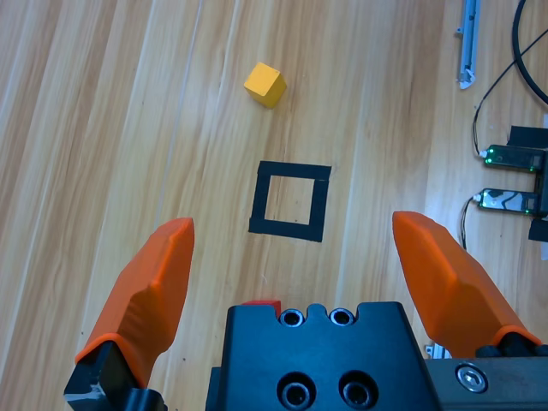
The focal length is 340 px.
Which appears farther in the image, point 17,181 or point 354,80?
point 17,181

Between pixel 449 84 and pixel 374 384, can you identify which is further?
pixel 449 84

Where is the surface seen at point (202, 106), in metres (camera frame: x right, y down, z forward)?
(-0.111, -0.159, 0.527)

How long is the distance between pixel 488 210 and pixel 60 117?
0.70 meters

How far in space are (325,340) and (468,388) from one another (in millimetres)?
28

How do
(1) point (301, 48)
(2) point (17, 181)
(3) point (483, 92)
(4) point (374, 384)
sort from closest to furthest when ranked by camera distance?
(4) point (374, 384), (3) point (483, 92), (1) point (301, 48), (2) point (17, 181)

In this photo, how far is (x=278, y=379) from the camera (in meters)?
0.06

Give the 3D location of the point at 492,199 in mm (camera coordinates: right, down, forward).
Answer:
(247, -10, 375)

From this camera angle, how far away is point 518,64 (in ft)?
1.30

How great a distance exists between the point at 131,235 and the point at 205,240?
131 mm

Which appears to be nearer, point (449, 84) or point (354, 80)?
point (449, 84)

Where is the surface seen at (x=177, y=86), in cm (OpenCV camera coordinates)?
(-15.6, -19.9, 54.7)

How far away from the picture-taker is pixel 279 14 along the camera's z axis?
51.2cm

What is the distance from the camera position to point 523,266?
366 millimetres

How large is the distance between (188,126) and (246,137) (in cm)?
10.2

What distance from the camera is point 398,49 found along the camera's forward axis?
447mm

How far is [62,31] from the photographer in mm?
653

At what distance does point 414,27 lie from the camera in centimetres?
44.5

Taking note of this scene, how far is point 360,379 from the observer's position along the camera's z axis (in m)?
0.07

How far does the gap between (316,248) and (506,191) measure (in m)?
0.23

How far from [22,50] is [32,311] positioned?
1.706 feet

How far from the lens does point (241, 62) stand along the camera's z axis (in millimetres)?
518

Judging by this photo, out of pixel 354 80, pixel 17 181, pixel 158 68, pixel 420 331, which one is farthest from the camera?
pixel 17 181
